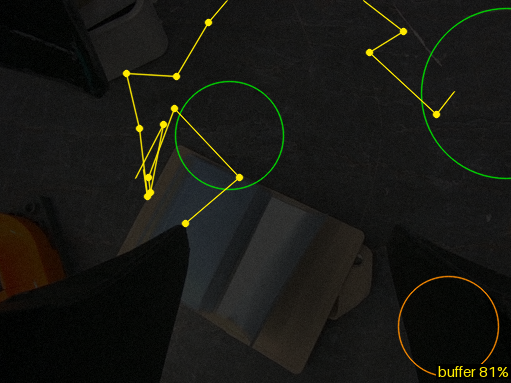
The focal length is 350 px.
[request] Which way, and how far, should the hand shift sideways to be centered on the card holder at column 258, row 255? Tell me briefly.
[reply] 2.1 cm left to line up with the card holder at column 258, row 255.
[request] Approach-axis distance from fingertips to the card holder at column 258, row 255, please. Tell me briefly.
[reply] 3.6 cm in the pointing direction.
